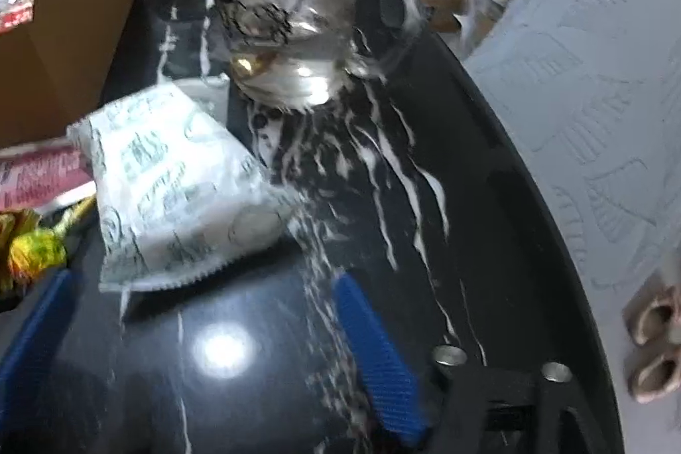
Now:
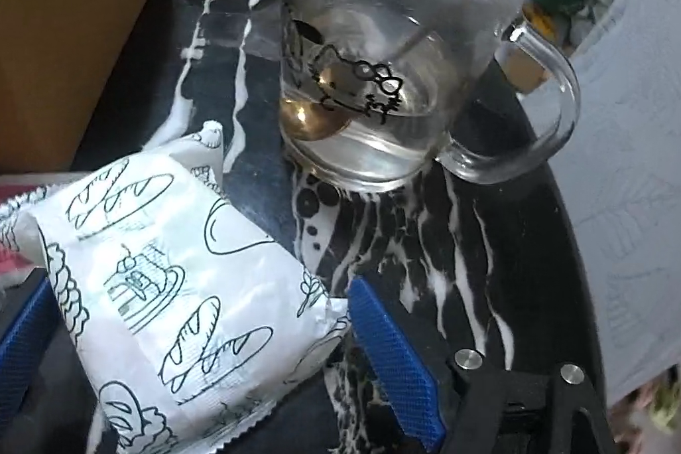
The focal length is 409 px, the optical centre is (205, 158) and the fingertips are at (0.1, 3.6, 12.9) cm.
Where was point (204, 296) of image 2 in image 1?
[176, 162]
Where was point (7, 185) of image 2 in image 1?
[47, 145]
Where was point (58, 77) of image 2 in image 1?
[74, 67]
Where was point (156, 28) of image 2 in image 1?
[137, 39]
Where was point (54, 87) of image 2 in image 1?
[73, 73]
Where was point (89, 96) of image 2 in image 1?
[97, 84]
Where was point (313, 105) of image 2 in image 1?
[254, 56]
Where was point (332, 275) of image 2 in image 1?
[282, 161]
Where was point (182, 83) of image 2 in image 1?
[162, 67]
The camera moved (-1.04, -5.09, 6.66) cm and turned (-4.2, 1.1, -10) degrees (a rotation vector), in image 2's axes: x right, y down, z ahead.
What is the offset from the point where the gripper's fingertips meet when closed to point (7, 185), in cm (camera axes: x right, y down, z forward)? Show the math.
In image 1: (47, 145)
Lens distortion: significant, but it mostly cancels in the depth
With the camera's turn undone = (47, 145) rotated by (4.2, -1.1, 10) degrees = (44, 86)
Disparity in y = 86 − 185 = -99 px
Pixels from centre = 86 − 158 = -72 px
Depth = (focal length × move down − pixels from centre × move ahead) ÷ disparity = (409 × (-5.09) − (-72) × 6.66) ÷ (-99) = (-2081.81 − (-479.52)) ÷ (-99) = -1602.29 ÷ (-99) = 16.2 cm
Right of the camera ≈ -8.6 cm
Down from the camera ≈ 1.2 cm
From the fingertips = (right, down, depth) − fingertips = (-8.6, 1.2, 16.2) − (0.1, 3.6, 12.9) = (-8.7, -2.4, 3.3) cm
If I closed now, would that point be between the fingertips? no
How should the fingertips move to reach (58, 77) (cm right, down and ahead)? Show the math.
In image 1: (74, 67)
Lens distortion: too large to triangulate
Estimated depth ≈ 15.6 cm
Right of the camera ≈ -6.0 cm
Down from the camera ≈ -3.3 cm
From the fingertips = (right, down, depth) − fingertips = (-6.0, -3.3, 15.6) − (0.1, 3.6, 12.9) = (-6.1, -6.9, 2.7) cm
If I closed now, would that point be between the fingertips? no
